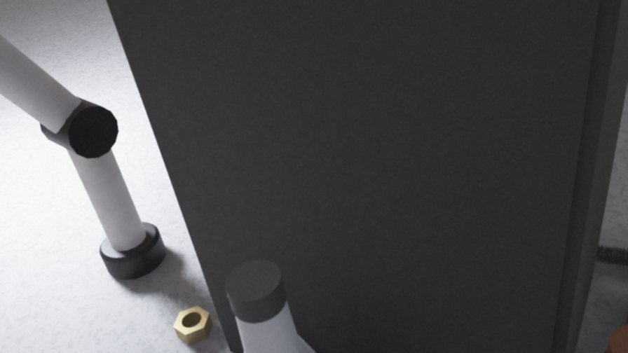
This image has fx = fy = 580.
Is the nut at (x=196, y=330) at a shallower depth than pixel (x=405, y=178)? no
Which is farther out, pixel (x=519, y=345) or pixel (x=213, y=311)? pixel (x=213, y=311)
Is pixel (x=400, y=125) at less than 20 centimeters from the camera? no
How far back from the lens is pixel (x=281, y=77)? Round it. approx. 32 centimeters
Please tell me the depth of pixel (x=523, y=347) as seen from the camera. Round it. approx. 35 centimeters
